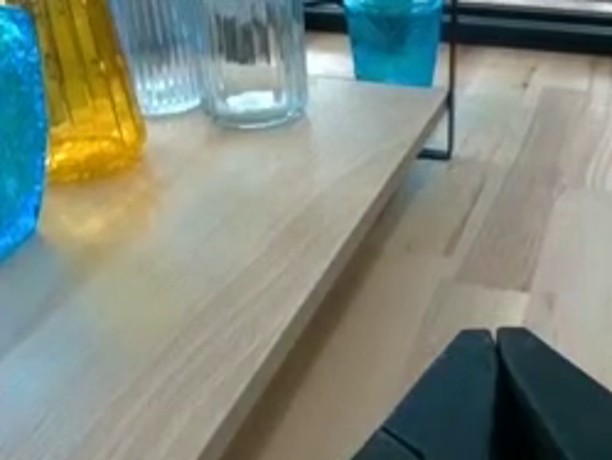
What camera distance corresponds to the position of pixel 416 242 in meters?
0.42

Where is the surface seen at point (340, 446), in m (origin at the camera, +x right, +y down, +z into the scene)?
(0.014, 0.080, 0.297)

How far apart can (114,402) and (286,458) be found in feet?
0.22

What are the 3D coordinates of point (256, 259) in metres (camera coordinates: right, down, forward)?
(-0.019, 0.012, 0.334)

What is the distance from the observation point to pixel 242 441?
0.30m

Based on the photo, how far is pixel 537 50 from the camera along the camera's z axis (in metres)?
0.69

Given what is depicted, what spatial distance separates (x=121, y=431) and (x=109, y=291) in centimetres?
8.0

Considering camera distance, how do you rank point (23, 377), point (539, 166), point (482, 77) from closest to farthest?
point (23, 377) → point (539, 166) → point (482, 77)

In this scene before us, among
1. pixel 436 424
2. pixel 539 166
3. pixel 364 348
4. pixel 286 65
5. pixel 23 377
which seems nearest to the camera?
pixel 436 424

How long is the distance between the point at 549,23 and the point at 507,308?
0.42m

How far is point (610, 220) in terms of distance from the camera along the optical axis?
0.42 m

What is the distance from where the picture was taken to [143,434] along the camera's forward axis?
0.25 m

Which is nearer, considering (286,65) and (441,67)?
(286,65)

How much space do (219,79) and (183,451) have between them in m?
0.25

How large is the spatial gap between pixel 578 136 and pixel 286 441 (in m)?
0.32

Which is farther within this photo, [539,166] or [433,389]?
[539,166]

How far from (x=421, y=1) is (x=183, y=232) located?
29.1cm

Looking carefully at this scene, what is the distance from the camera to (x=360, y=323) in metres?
0.36

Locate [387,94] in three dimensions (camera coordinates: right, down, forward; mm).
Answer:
(51, -83, 489)

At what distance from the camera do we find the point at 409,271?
0.39 meters

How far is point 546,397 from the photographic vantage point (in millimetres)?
79

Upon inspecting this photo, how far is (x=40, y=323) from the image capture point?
30.5 cm

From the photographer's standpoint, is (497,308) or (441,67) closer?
(497,308)
